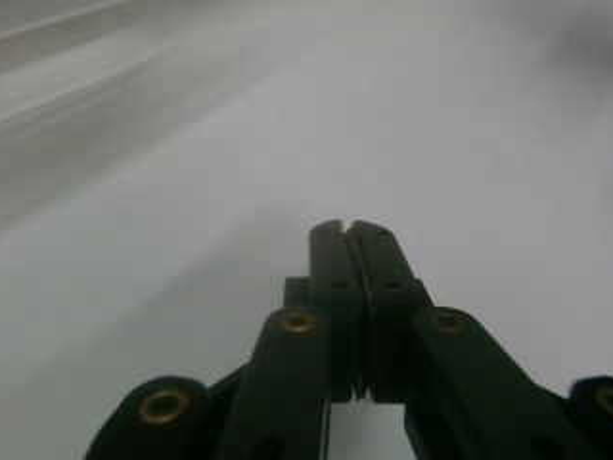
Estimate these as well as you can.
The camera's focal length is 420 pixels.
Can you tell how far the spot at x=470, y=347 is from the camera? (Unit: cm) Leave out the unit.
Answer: 6.3
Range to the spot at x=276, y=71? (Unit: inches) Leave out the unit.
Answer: 6.9
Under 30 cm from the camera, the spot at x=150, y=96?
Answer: yep
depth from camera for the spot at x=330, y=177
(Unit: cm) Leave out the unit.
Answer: 15.7
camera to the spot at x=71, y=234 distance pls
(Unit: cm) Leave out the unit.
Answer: 12.1
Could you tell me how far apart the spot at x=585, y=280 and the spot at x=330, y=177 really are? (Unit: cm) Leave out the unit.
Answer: 11.1
